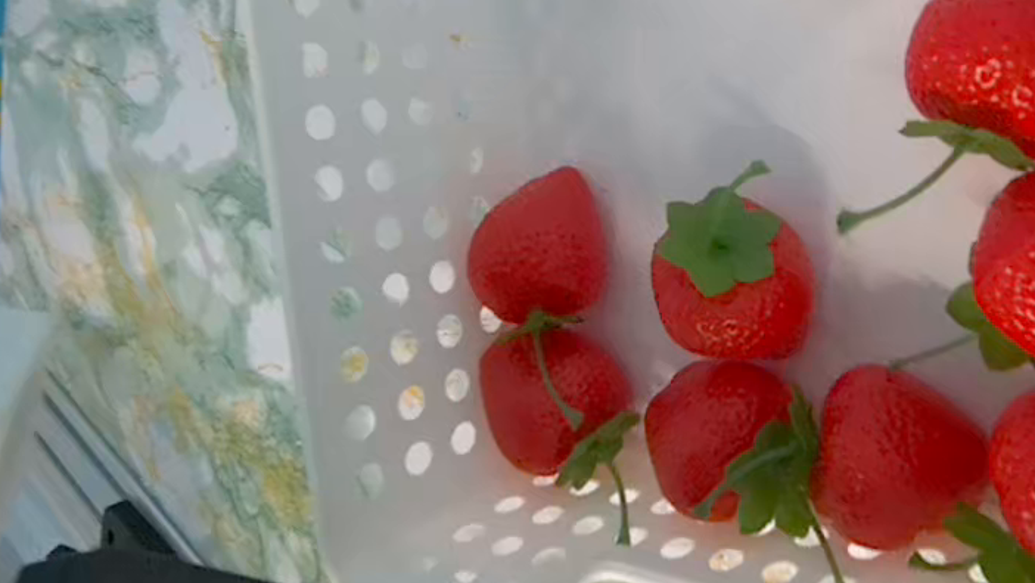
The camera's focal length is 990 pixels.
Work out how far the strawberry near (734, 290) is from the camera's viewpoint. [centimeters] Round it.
24 centimeters

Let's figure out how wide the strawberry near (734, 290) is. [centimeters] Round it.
4 centimeters

